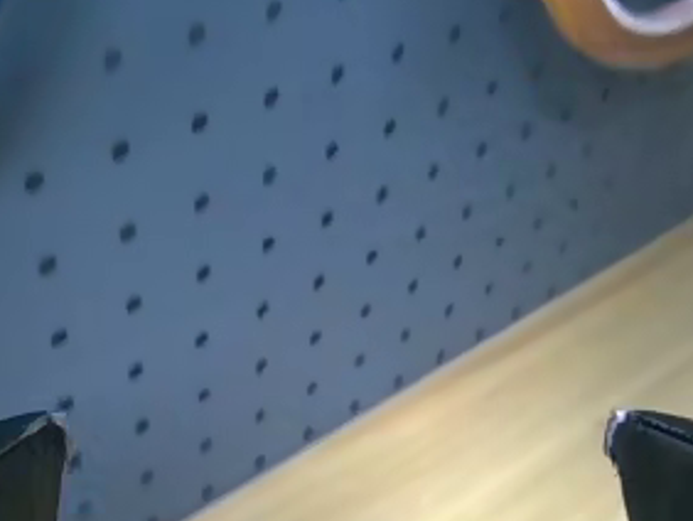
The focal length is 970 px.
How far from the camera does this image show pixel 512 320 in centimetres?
44.5

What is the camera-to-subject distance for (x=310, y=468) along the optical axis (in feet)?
1.22

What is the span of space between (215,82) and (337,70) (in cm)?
4.5

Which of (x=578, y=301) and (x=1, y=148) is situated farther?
(x=578, y=301)

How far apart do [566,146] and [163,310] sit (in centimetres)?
19.3

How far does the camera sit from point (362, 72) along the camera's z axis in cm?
30.6

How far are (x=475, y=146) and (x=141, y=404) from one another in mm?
154

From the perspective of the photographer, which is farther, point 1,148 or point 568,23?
point 568,23

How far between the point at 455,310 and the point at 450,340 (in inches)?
0.66

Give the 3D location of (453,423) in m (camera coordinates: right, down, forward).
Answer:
(0.043, 0.067, 0.393)

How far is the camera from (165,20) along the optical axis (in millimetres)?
248

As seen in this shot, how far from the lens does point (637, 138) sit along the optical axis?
17.58 inches

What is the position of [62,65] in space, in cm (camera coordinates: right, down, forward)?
(-6.8, -4.7, 23.2)

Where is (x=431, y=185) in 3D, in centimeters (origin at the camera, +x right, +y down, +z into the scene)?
(3.0, -2.6, 35.9)

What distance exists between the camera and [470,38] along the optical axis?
333mm

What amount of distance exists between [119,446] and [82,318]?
0.06m

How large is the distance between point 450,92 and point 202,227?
102 millimetres

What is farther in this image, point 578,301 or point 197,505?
point 578,301

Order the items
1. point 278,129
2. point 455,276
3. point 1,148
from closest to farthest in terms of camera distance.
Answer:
point 1,148
point 278,129
point 455,276

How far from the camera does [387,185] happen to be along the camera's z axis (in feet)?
1.12

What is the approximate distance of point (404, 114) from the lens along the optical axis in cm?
32.8

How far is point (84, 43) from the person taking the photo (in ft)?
0.77

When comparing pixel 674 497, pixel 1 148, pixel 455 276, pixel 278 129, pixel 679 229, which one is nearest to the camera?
pixel 674 497
